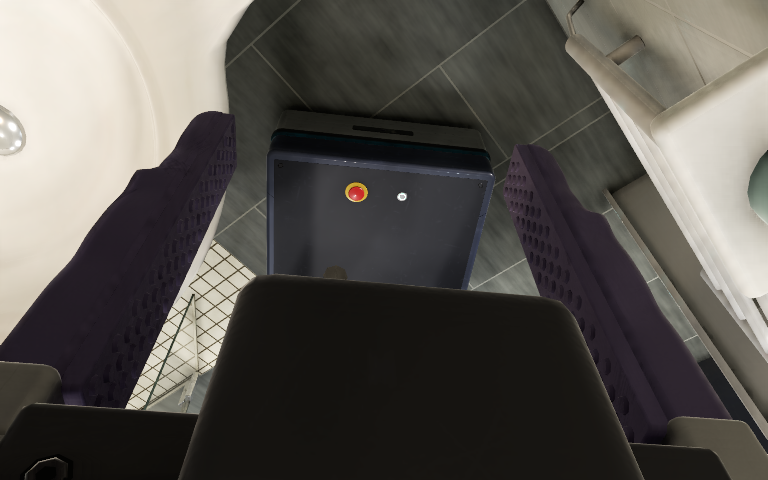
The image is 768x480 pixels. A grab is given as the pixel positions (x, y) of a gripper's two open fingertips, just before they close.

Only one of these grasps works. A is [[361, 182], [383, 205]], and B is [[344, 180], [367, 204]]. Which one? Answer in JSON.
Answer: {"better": "B", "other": "slips"}

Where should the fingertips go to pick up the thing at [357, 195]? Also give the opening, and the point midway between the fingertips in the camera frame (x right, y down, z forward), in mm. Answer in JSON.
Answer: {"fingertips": [[342, 191], [369, 192]], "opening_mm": 56, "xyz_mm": [-59, -102, 1184]}

